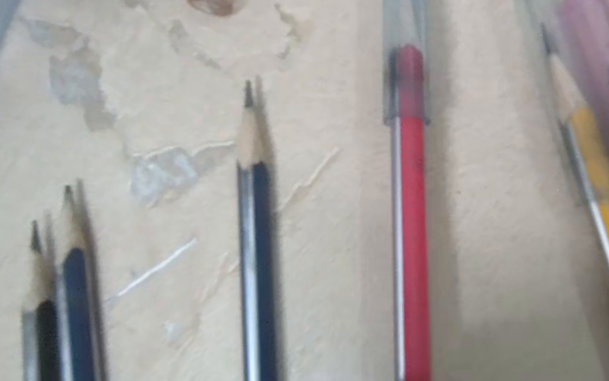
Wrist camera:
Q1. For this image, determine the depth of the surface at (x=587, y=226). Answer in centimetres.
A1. 9.7 centimetres

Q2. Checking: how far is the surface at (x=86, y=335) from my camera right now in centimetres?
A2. 13.6 centimetres

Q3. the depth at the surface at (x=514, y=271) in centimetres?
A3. 10.2 centimetres

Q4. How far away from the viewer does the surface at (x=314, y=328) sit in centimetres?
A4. 11.8 centimetres

